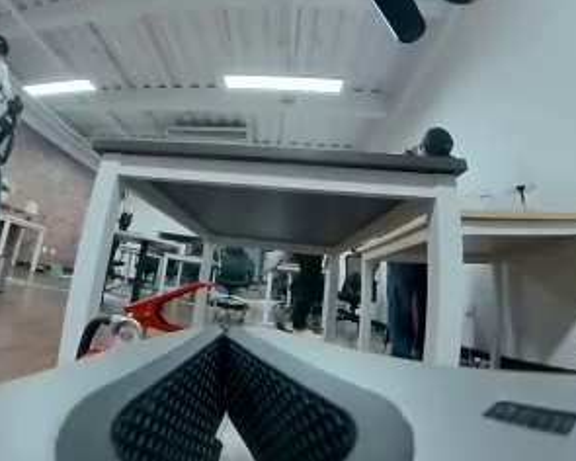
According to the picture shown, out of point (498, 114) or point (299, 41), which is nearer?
point (498, 114)

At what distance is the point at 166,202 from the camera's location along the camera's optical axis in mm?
957

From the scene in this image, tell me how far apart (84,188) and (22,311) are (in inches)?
176.49

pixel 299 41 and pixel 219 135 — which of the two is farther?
pixel 219 135

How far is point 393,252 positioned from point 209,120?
155.35 inches

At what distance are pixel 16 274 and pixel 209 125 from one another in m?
3.63

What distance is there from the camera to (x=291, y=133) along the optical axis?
15.697 feet

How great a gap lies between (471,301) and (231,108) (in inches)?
134.01

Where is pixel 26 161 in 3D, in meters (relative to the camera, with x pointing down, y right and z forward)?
(-0.978, -4.171, 3.486)

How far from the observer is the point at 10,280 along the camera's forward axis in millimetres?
2317

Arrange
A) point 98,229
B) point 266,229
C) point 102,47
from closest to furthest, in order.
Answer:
1. point 98,229
2. point 266,229
3. point 102,47

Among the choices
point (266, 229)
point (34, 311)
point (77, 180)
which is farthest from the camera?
point (77, 180)

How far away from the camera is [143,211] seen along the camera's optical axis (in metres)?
5.71

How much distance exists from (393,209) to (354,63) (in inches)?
121.73

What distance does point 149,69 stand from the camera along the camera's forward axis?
315.8cm

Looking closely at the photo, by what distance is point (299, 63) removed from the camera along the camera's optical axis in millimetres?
3141

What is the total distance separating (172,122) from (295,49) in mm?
2590

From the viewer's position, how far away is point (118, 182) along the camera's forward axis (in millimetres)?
549

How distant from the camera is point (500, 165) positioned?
1.93 metres

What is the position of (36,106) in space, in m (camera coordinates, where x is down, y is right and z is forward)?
(-1.800, -3.822, 3.200)

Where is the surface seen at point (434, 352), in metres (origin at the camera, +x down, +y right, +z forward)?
(0.222, 0.264, 0.515)

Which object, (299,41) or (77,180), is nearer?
(299,41)

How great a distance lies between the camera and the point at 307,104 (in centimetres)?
369.4
